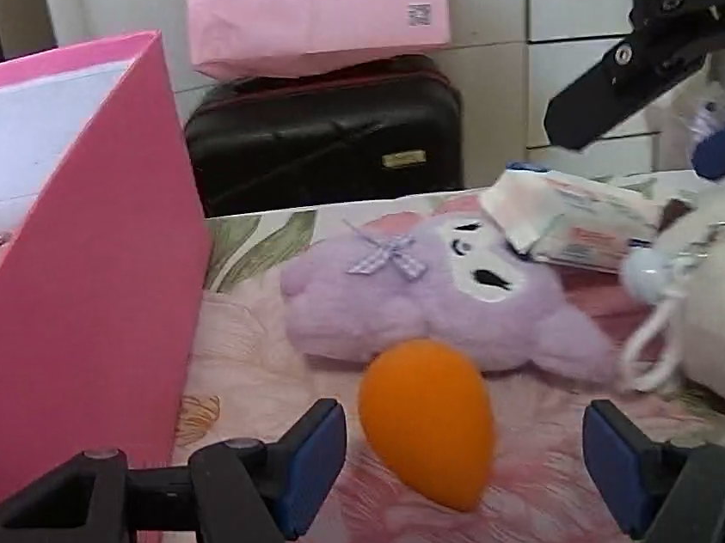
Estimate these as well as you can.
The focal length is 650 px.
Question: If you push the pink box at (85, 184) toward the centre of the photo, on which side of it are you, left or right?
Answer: Left.

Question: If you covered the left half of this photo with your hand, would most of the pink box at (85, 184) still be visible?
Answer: No.

